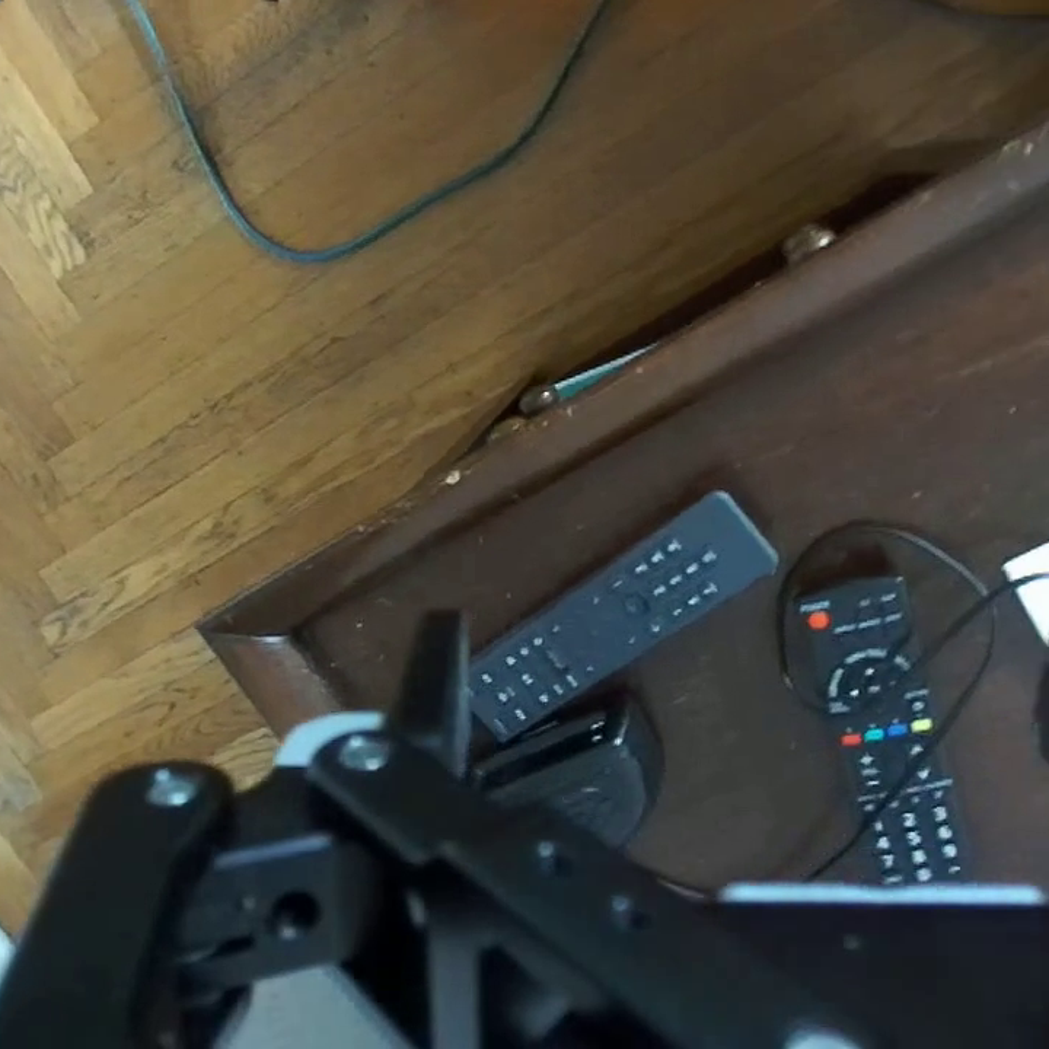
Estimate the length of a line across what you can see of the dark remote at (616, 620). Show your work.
Physical size ~ 4.6 cm
Endpoints: (588, 577), (641, 656)
Size in pixels = sqrt((641 - 588)**2 + (656 - 577)**2) = 95 px
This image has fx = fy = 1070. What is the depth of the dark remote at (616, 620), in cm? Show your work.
Depth = focal length * physical size / size in pixels = 1070 * 4.6 / 95 = 51.8 cm
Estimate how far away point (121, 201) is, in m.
1.197
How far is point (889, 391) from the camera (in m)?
0.470
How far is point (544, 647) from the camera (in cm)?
51.4
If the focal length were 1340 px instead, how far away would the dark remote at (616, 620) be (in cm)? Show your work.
Depth = focal length * physical size / size in pixels = 1340 * 4.6 / 95 = 64.9 cm
